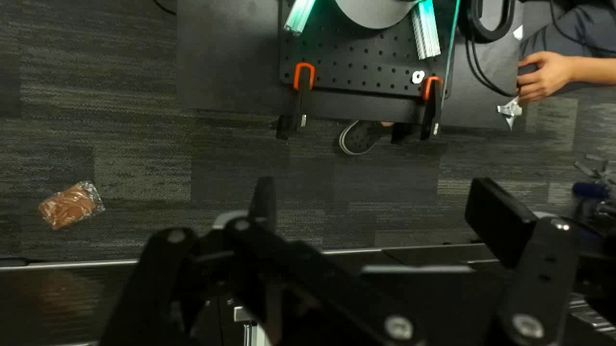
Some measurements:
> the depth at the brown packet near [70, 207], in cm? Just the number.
118.5
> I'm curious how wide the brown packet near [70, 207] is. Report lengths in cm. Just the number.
11.4
